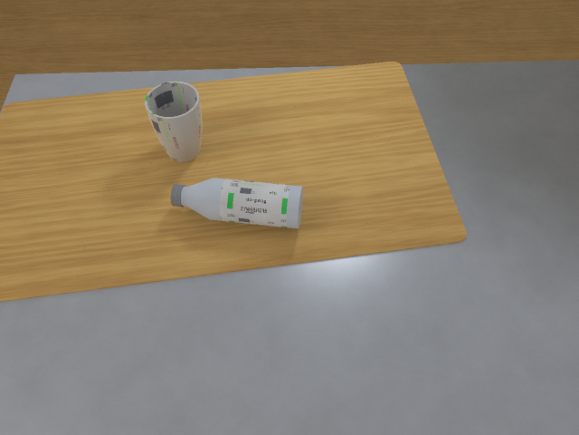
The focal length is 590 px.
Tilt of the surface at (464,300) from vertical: 90 degrees
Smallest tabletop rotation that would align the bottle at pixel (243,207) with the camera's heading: 80 degrees
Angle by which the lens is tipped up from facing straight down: 37 degrees
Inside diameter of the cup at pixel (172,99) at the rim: 68 mm
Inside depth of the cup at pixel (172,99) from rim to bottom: 96 mm
